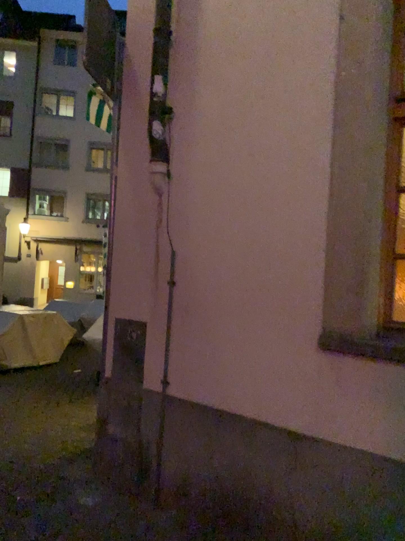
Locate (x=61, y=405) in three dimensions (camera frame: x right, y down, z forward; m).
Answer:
(-1.42, 1.43, 4.54)

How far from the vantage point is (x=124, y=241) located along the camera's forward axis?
9.69 ft

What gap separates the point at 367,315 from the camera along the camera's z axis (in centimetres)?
208

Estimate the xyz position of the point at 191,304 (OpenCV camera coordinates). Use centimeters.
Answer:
(-6, 23, 259)

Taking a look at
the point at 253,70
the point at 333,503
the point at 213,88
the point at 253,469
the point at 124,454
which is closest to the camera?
the point at 333,503

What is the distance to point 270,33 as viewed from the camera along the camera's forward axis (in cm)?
235

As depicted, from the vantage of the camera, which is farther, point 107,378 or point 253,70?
point 107,378

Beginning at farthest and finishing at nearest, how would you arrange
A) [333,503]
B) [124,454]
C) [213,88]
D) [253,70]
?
[124,454] → [213,88] → [253,70] → [333,503]

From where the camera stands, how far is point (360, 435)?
1.95 metres

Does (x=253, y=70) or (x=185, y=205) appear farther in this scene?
(x=185, y=205)

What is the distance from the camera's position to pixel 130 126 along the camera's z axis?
292 cm

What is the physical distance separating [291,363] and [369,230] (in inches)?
28.9

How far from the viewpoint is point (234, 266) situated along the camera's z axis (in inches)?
95.6

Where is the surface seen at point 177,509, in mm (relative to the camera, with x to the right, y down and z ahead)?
(-139, 1386, 2541)

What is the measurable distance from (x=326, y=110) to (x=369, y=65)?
27 cm

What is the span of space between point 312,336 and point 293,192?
2.33 ft

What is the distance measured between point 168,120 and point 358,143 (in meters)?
1.21

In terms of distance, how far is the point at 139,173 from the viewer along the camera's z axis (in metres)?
2.88

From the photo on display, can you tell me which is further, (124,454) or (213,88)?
(124,454)

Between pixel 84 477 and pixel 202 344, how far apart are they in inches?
51.8

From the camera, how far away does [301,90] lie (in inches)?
87.9

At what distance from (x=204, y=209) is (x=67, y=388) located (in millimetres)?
3319

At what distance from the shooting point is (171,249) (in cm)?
271
